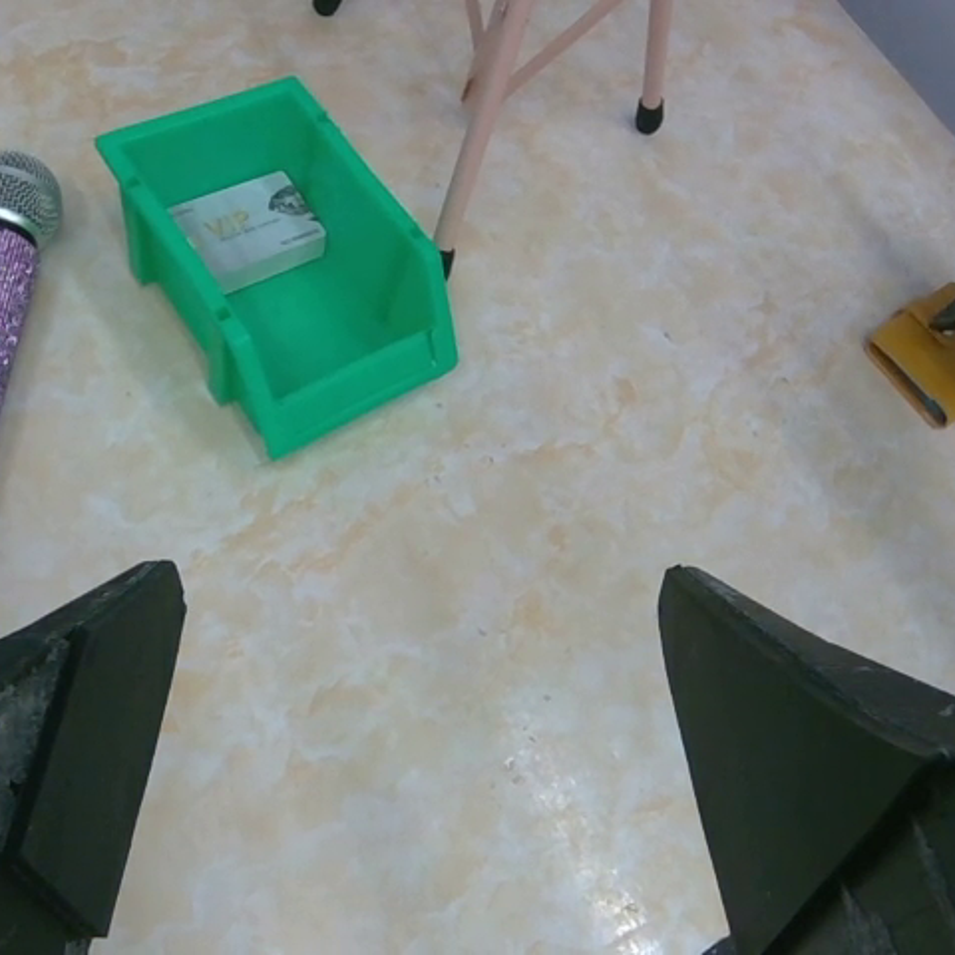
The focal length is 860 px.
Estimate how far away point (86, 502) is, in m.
0.43
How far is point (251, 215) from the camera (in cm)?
50.0
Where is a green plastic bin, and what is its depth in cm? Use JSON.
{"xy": [327, 339], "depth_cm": 49.7}
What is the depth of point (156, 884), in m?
0.36
